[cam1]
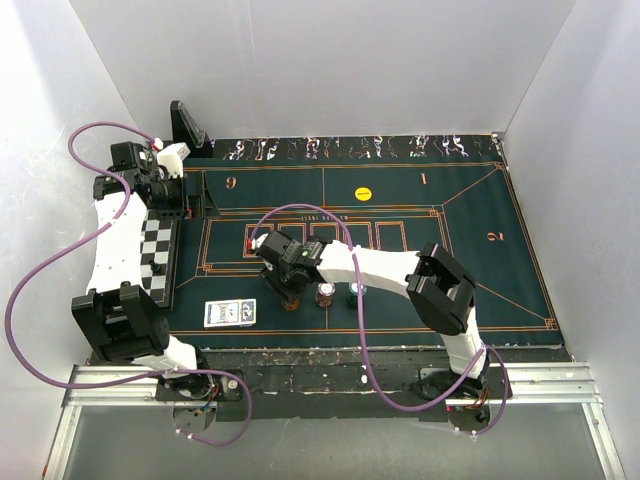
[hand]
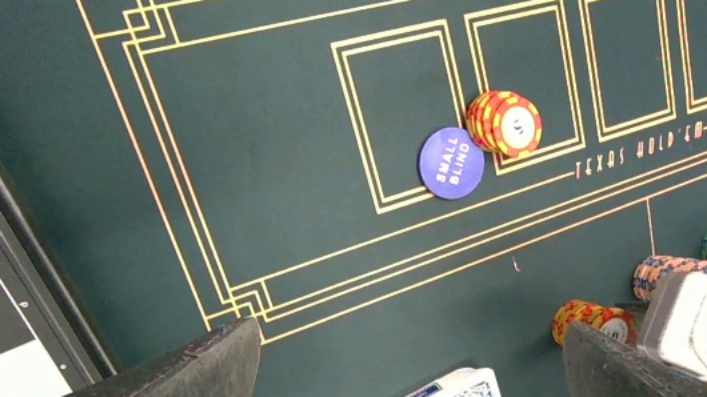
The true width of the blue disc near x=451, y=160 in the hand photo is 4.6 cm.
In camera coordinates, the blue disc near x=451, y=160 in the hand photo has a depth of 35.1 cm.
